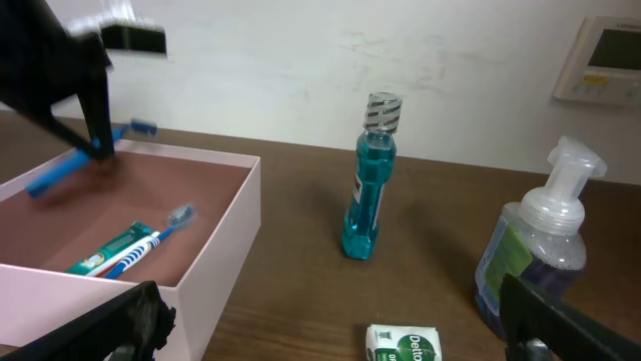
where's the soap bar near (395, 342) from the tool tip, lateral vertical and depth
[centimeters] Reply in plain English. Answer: 5.7cm to the right, 14.0cm down and 9.8cm forward in the gripper frame.
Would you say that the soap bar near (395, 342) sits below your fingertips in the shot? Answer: Yes.
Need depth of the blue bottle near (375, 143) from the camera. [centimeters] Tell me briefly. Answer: Maybe 30.0cm.
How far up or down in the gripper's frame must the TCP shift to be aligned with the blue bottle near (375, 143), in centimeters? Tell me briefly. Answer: The gripper should go 2.4cm down.
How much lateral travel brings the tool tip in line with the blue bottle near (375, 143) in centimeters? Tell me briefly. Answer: 5.1cm to the right, roughly.
